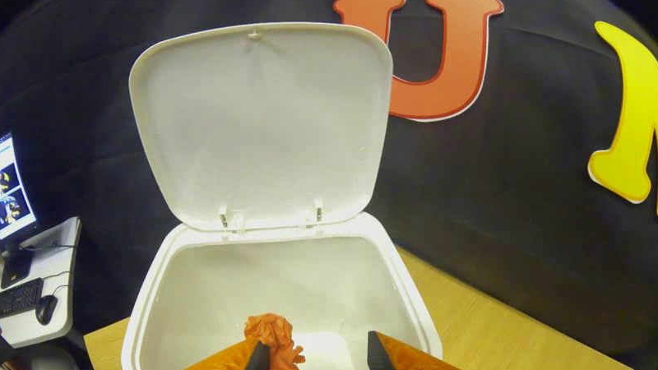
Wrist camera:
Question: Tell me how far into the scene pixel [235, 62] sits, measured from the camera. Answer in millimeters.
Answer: 151 millimeters

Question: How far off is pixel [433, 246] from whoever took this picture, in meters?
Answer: 0.48 meters

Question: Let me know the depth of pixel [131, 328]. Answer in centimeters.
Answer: 12 centimeters

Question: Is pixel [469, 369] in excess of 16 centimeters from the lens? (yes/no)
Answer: yes

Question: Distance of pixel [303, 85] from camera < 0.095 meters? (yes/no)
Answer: no

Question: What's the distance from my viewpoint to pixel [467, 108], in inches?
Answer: 13 inches

